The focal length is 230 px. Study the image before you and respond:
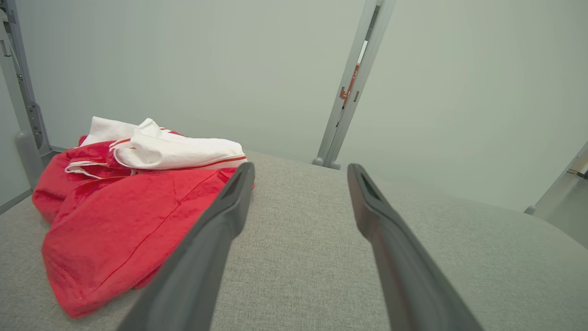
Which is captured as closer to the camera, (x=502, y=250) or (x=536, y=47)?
(x=502, y=250)

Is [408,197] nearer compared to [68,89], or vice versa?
[408,197]

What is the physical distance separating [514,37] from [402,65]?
33.6 cm

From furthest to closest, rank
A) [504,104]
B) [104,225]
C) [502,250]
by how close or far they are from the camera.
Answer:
1. [504,104]
2. [502,250]
3. [104,225]

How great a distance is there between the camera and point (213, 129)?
29.78 inches

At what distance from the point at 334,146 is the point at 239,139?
0.336 metres

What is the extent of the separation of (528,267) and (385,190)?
0.253 metres

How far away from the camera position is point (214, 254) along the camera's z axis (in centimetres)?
6.6

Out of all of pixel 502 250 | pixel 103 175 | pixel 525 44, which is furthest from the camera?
pixel 525 44

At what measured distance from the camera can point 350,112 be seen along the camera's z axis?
0.739m

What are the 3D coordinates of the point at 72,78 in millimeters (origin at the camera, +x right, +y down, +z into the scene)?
(-688, -248, 665)

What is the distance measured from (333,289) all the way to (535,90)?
0.953 metres

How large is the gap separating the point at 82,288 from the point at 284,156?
66.1 cm

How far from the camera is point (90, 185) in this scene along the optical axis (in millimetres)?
227

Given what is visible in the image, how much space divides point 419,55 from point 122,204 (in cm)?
78.2

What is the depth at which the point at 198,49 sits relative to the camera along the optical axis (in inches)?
25.43

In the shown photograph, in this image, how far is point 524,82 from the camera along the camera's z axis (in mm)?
684

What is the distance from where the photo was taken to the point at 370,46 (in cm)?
64.9

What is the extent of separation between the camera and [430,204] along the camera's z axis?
44.9cm

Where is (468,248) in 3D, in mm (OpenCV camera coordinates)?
(277, 144, 344)

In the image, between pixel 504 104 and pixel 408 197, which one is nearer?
pixel 408 197

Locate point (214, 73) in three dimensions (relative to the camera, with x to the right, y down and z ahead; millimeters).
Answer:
(-241, -256, 677)

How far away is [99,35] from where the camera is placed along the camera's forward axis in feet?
2.019
